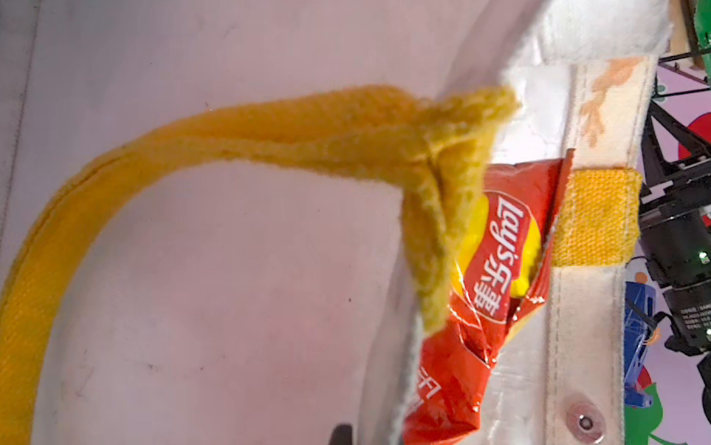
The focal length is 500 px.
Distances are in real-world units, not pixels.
Going straight from pixel [678, 221] to pixel [375, 401] covers 45.2 centimetres.
Taking depth into account, pixel [684, 327] and pixel [684, 23] are 24.9 centimetres apart.
Comparing pixel [689, 58] and pixel [581, 194], the more distant object is pixel [689, 58].
A straight line from pixel [709, 408] to pixel [581, 194] would be 33.5 centimetres long.
Out of pixel [684, 23] and pixel [678, 221], closest to the camera is pixel [684, 23].
